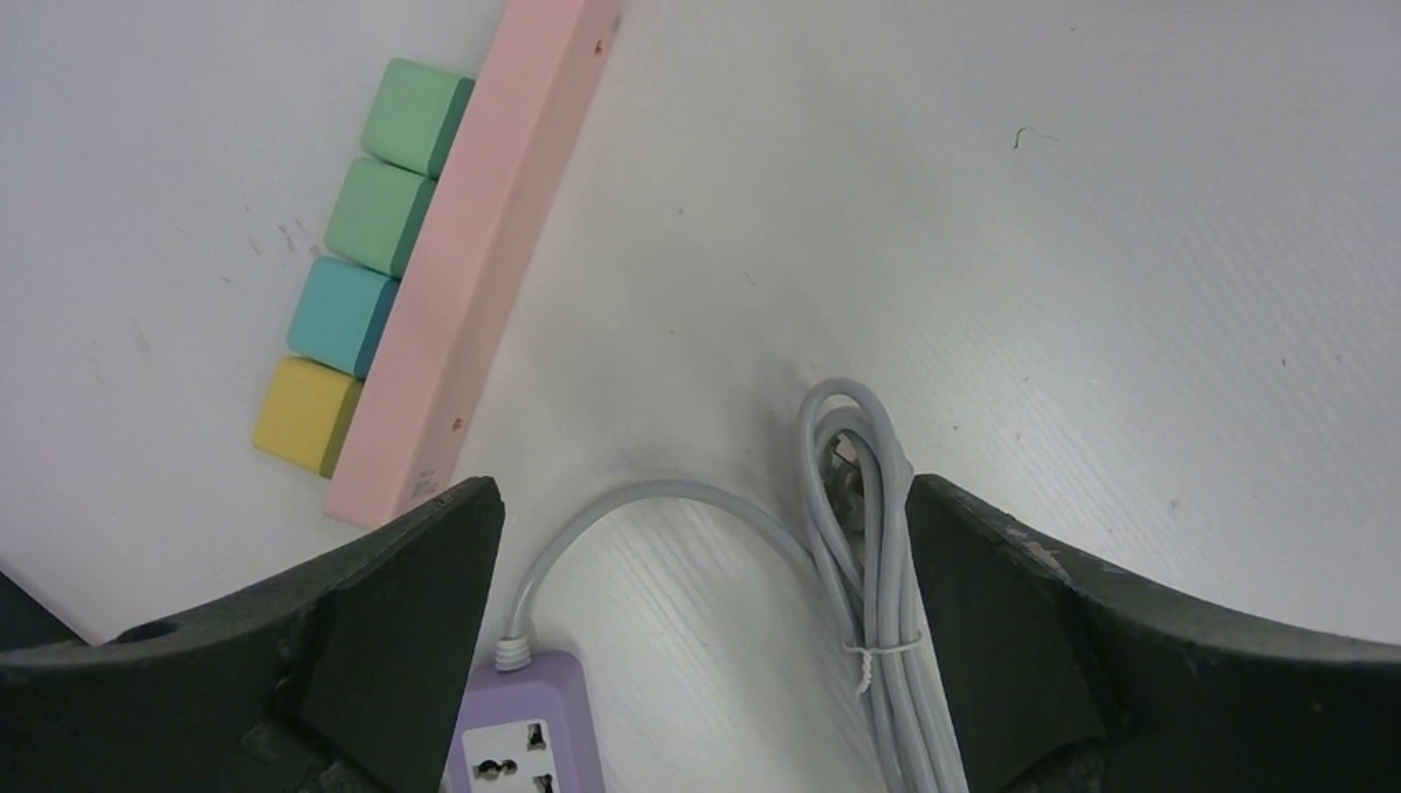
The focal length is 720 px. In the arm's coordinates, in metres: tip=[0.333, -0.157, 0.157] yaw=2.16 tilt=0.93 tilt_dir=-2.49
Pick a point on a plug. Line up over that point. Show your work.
Plug: pixel (522, 750)
Going straight down, the gripper lands at: (735, 458)
Offset right in the image ≈ -0.080 m
Offset up in the image ≈ -0.109 m
Image right, in the arm's axes = (cos(yaw), sin(yaw)) = (cos(2.16), sin(2.16)) = (-0.556, 0.831)
Image up, in the arm's axes = (-sin(yaw), cos(yaw)) = (-0.831, -0.556)
Move = offset right × image right + offset up × image up = -0.080 × (-0.556, 0.831) + (-0.109) × (-0.831, -0.556) = (0.135, -0.006) m
Target = tip + move = (0.333, -0.157) + (0.135, -0.006) = (0.468, -0.163) m
Length of the move = √(0.135² + (-0.006)²) = 0.135 m
Lined up already (within 0.02 m)? 0.135 ≥ 0.02, so no
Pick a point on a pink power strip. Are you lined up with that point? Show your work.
Pink power strip: pixel (522, 119)
Going straight down, the gripper lands at: (735, 458)
Offset right in the image ≈ -0.073 m
Offset up in the image ≈ 0.122 m
Image right, in the arm's axes = (cos(yaw), sin(yaw)) = (cos(2.16), sin(2.16)) = (-0.556, 0.831)
Image up, in the arm's axes = (-sin(yaw), cos(yaw)) = (-0.831, -0.556)
Move = offset right × image right + offset up × image up = -0.073 × (-0.556, 0.831) + 0.122 × (-0.831, -0.556) = (-0.061, -0.128) m
Target = tip + move = (0.333, -0.157) + (-0.061, -0.128) = (0.272, -0.285) m
Length of the move = √((-0.061)² + (-0.128)²) = 0.142 m
Lined up (within 0.02 m)? 0.142 ≥ 0.02, so no
